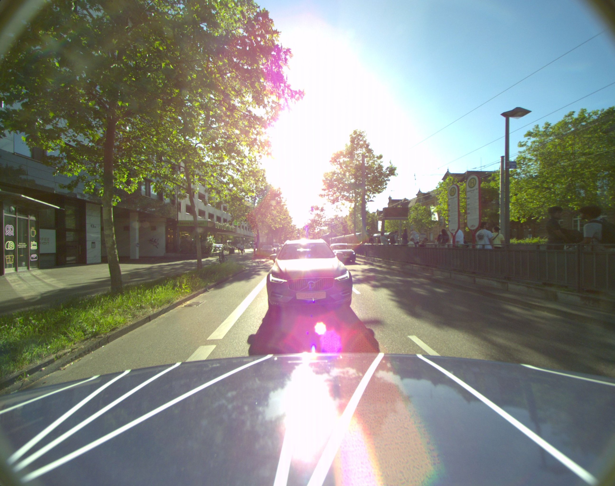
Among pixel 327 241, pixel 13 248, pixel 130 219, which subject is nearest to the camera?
pixel 13 248

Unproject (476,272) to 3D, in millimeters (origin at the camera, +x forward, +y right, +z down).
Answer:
(6544, 5074, 807)

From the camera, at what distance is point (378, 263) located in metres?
14.0

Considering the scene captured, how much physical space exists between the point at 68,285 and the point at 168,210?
50.9 ft

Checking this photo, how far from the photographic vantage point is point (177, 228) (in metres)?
24.1

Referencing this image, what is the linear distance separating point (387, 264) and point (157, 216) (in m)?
23.8

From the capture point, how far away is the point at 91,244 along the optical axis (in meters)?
14.9

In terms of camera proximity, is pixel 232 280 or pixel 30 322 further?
pixel 232 280

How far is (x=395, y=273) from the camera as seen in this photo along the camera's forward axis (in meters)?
10.5

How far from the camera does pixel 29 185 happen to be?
1061 centimetres

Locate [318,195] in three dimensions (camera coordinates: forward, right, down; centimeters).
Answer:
(2236, 103, -517)

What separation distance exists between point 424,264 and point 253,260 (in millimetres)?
16234

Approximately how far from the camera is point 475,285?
6.40 m

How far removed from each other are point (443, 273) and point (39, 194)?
20800 millimetres

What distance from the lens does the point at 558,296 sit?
4472 mm

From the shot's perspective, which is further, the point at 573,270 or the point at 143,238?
the point at 143,238

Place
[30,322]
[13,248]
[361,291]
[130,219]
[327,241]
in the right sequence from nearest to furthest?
[30,322] < [361,291] < [13,248] < [130,219] < [327,241]

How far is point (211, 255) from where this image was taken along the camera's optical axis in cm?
2401

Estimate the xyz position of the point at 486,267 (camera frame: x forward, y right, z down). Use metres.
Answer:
(6.24, 5.13, 0.63)

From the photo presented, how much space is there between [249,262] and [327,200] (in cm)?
1150

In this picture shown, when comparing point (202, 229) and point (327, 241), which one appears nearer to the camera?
point (202, 229)

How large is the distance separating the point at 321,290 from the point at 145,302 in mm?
4482

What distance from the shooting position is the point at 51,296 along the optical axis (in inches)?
266
